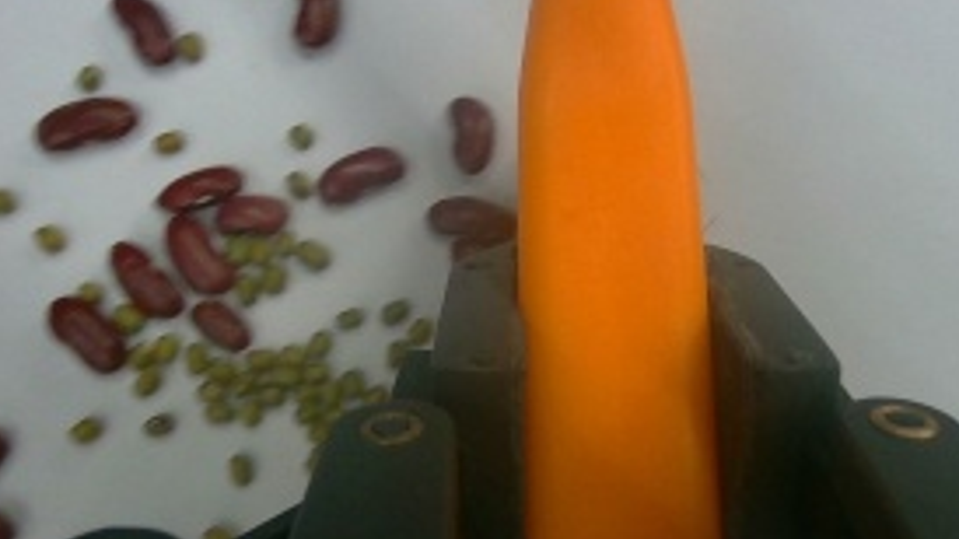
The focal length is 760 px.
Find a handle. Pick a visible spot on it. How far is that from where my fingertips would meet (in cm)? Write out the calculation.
Where the fingertips would meet: pixel (604, 376), depth: about 11.2 cm
Handle: pixel (600, 162), depth: about 8.3 cm
Forward = object depth - fingertip depth = 8.3 - 11.2 = -2.9 cm
Right of the fingertips: about -0.3 cm
Down from the fingertips: about -2.5 cm
Distance = sqrt(forward^2 + right^2 + down^2) = sqrt((-2.9)^2 + (-0.3)^2 + (-2.5)^2) = 3.8 cm
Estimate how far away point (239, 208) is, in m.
0.142
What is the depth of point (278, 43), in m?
0.153
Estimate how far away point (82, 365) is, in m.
0.134
